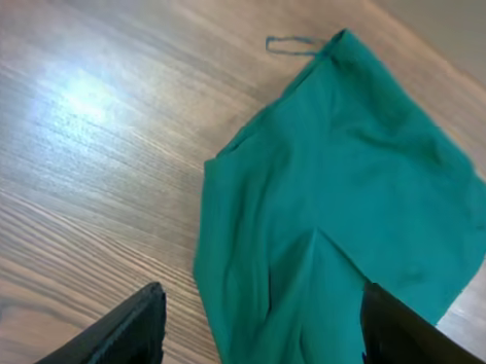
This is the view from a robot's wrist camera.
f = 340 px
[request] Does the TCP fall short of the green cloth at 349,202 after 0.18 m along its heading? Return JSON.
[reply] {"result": true}
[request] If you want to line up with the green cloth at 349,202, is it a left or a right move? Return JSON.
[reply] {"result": "right"}
